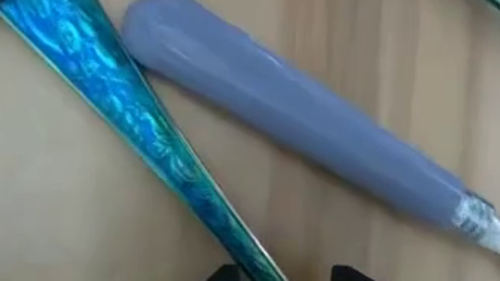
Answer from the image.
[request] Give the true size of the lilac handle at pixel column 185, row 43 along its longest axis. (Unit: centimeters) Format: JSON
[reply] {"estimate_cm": 8.8}
